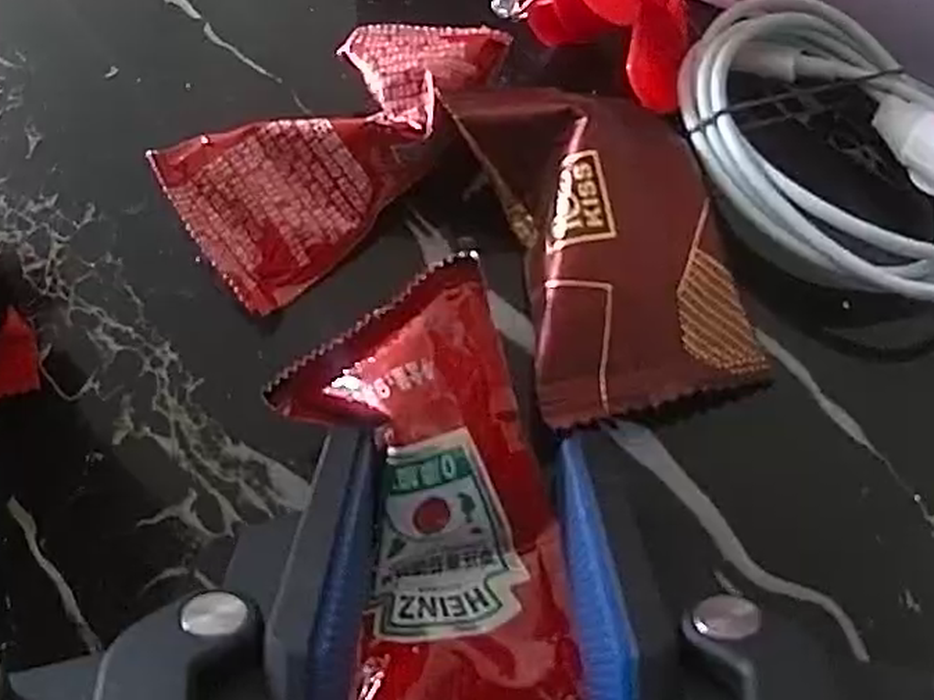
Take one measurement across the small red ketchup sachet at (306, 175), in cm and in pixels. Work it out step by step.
True size ≈ 6.5 cm
Edges: (196, 241), (501, 59)
Size in the image = √((501 − 196)² + (241 − 59)²) = 355 px
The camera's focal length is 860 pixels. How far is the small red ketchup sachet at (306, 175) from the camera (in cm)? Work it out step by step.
Depth = focal length × true size / size in the image = 860 × 6.5 / 355 = 15.7 cm
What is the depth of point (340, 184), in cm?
15.0
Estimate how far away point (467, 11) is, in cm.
18.9
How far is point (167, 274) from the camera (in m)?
0.151
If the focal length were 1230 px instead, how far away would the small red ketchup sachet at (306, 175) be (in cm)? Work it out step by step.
Depth = focal length × true size / size in the image = 1230 × 6.5 / 355 = 22.5 cm
